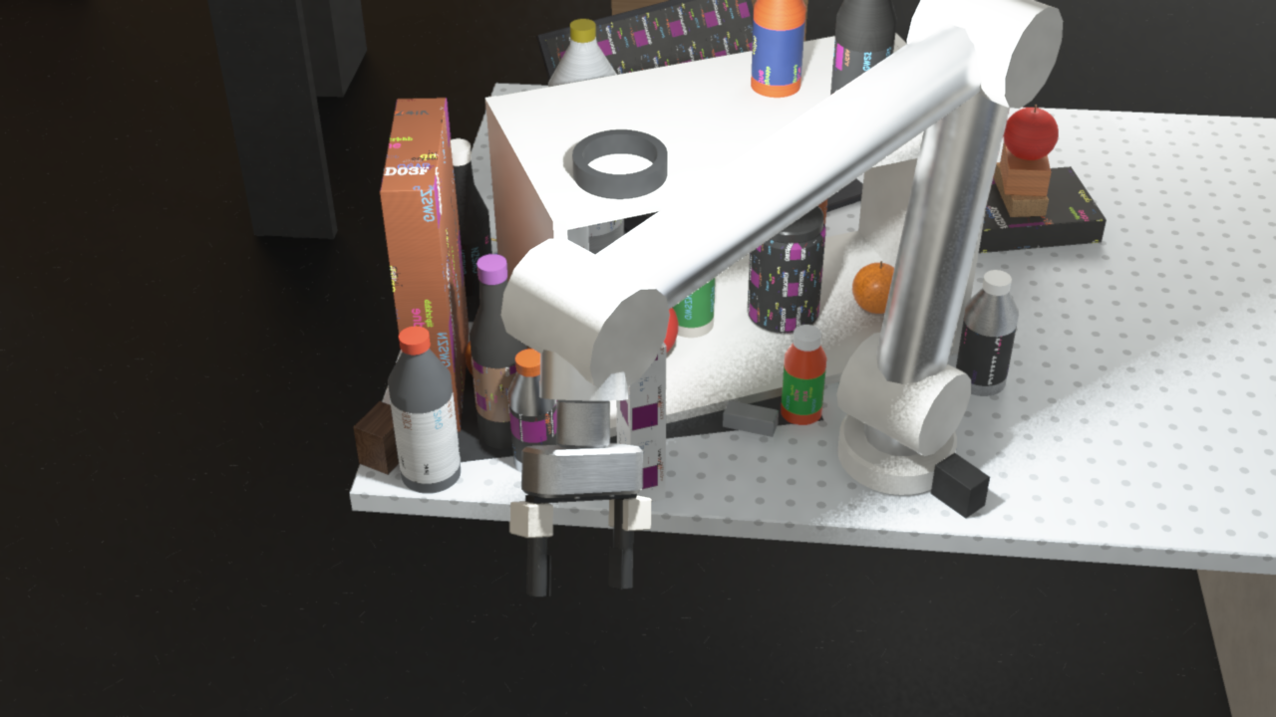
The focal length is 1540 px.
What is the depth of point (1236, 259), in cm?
196.8
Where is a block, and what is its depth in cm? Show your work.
Location: (960, 485)
Edge pixels: (934, 468), (985, 502)
Size in the image = √((985 − 934)² + (502 − 468)²) = 61 px
Actual size ≈ 6.3 cm
Depth = focal length × actual size / size in the image = 1540 × 6.3 / 61 = 159.0 cm
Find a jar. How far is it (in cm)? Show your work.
Location: (788, 276)
Edge pixels: (749, 265), (821, 271)
Size in the image = √((821 − 749)² + (271 − 265)²) = 72 px
Actual size ≈ 8.4 cm
Depth = focal length × actual size / size in the image = 1540 × 8.4 / 72 = 179.7 cm
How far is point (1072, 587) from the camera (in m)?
2.604
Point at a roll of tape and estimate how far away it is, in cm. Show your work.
Location: (623, 181)
Edge pixels: (572, 164), (667, 164)
Size in the image = 667 − 572 = 95 px
Actual size ≈ 9.5 cm
Depth = focal length × actual size / size in the image = 1540 × 9.5 / 95 = 154.0 cm
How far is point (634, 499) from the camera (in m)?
1.311
